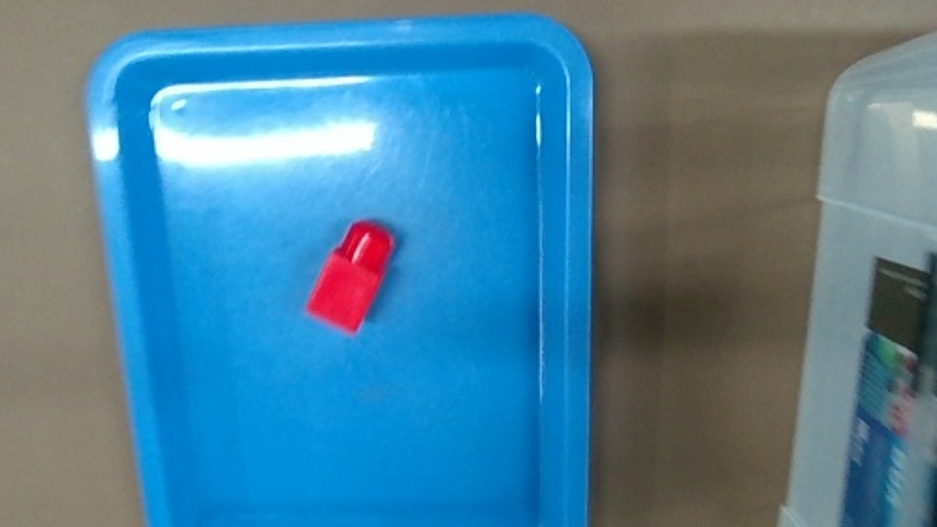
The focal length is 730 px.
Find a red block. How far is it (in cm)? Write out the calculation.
Location: (354, 277)
Opposite edges: (330, 325), (376, 224)
Size in the image = √((376 - 330)² + (325 - 224)²) = 111 px
Physical size ≈ 6.1 cm
Distance from the camera = focal length · physical size / size in the image = 730 · 6.1 / 111 = 40.1 cm
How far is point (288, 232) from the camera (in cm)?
42.2
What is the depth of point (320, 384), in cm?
44.4
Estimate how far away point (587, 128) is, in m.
0.377
